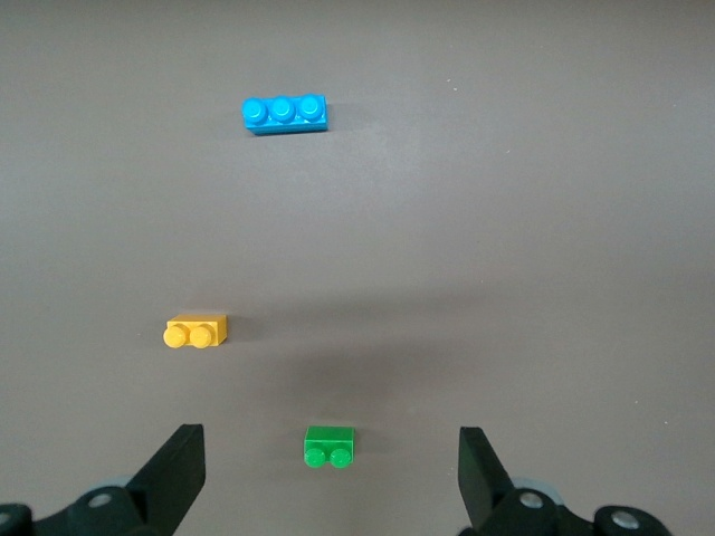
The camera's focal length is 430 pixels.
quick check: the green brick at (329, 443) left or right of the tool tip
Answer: Left.
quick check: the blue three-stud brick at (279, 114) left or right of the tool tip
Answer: Left.
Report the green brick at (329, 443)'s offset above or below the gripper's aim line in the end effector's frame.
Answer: Down: 0.190 m.
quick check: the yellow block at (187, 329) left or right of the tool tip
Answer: Left.
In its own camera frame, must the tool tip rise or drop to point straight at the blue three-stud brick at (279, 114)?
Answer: Up.
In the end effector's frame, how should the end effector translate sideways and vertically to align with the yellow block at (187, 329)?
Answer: Left: 0.203 m / down: 0.039 m.
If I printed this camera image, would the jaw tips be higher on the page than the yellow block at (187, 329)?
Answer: No.
